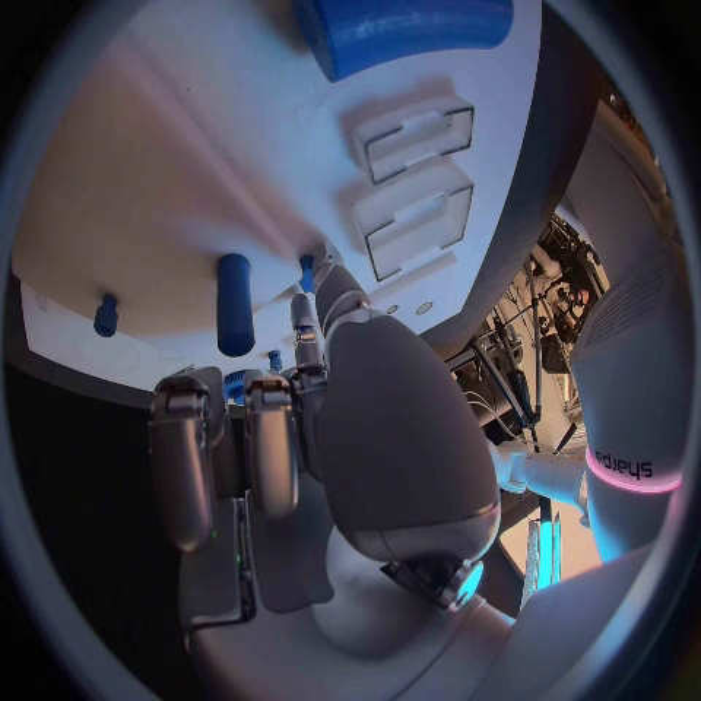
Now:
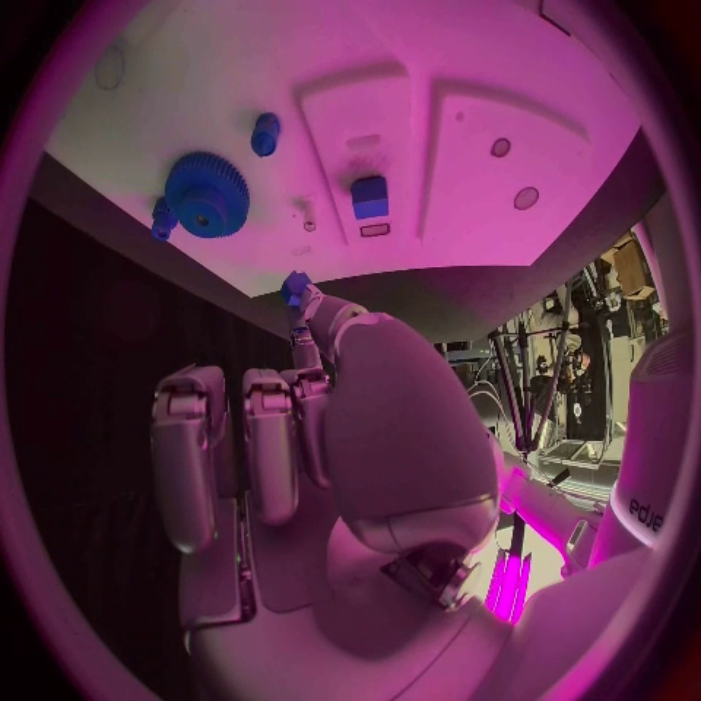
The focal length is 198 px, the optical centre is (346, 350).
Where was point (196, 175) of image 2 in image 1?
[239, 383]
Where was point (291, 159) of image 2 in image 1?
[286, 358]
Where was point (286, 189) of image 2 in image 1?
[287, 366]
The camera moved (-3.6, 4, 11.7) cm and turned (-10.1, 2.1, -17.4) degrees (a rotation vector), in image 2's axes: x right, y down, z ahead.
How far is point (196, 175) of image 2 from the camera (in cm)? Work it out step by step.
In image 1: (239, 383)
Lens distortion: too large to triangulate
Depth by eye ≈ 8.0 cm
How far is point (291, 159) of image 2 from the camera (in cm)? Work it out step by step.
In image 1: (286, 358)
Lens distortion: too large to triangulate
Depth by eye ≈ 9.6 cm
